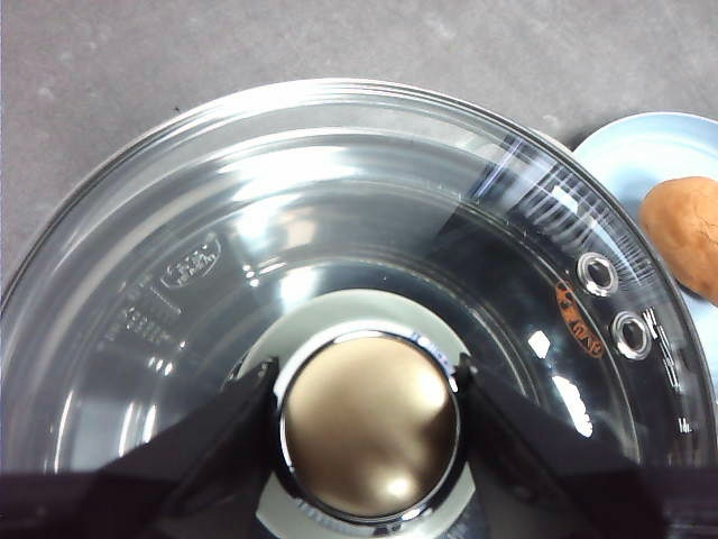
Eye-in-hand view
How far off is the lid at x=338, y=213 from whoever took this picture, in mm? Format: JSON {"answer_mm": 177}
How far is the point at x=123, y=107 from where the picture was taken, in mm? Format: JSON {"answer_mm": 357}
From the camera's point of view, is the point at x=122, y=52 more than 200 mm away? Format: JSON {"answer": true}
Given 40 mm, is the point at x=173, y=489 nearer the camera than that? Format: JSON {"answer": false}
